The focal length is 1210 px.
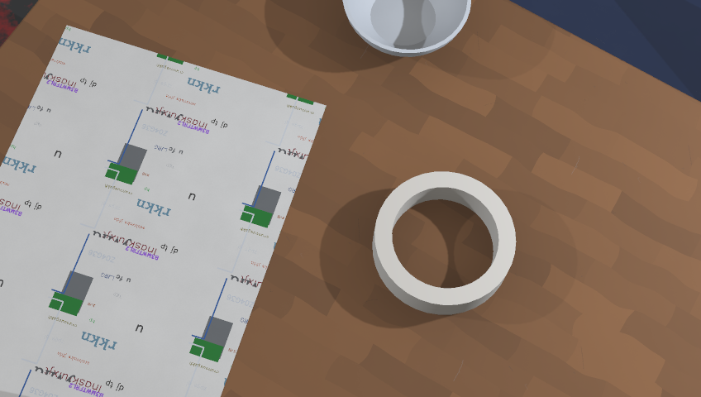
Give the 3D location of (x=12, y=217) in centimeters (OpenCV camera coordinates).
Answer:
(-24.3, 1.4, 86.8)

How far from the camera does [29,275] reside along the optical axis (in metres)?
0.853

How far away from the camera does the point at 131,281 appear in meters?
0.855

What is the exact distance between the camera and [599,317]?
863 mm

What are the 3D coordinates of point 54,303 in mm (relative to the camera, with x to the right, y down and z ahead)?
(-207, 73, 846)

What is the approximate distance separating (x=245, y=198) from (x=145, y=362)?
140 millimetres

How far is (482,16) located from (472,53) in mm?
35

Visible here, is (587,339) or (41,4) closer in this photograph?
(587,339)

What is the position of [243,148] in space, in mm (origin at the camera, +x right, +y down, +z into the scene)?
(-80, -37, 897)

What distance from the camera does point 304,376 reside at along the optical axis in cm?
83.6

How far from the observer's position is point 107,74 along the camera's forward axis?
0.914 metres

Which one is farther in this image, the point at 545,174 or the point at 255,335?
the point at 545,174

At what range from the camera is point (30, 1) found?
1.918 meters

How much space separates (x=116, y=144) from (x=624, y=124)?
383 mm

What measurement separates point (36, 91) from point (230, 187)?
0.542ft

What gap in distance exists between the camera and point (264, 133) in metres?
0.902

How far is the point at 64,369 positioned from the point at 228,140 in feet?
0.671

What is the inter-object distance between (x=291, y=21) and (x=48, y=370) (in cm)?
32.1

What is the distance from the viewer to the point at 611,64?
93.9cm

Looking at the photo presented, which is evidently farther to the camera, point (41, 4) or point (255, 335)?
point (41, 4)

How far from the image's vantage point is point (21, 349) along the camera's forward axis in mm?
833
